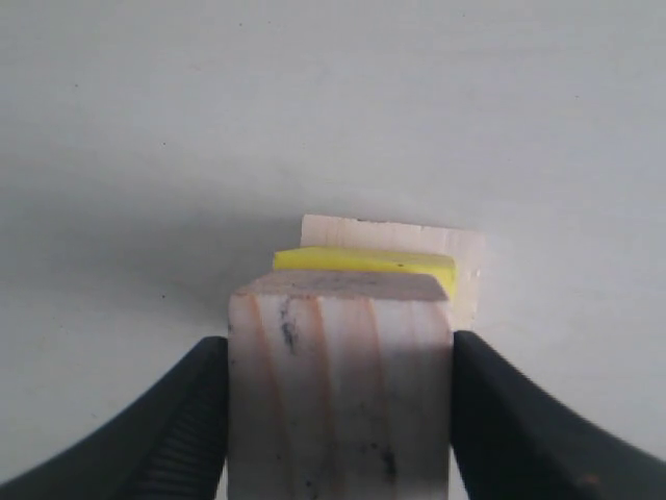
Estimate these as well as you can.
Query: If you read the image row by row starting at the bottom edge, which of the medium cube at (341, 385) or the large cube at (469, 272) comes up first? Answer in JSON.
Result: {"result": "the medium cube"}
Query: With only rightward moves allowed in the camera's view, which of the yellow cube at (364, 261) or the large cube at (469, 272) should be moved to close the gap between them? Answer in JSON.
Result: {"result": "the yellow cube"}
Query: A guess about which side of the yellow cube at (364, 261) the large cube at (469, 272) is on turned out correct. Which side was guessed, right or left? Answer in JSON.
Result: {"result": "right"}
